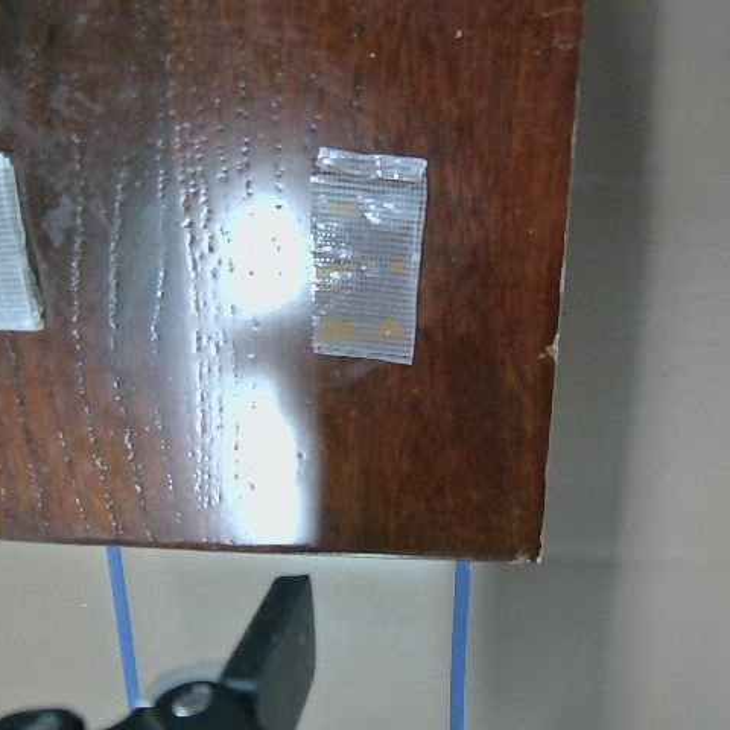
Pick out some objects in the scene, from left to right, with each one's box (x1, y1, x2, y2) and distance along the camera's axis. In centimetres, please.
- blue tape strip: [106, 548, 140, 710]; 47.7 cm
- clear mesh tape piece: [310, 148, 427, 363]; 20.2 cm
- blue tape strip: [450, 561, 471, 730]; 47.6 cm

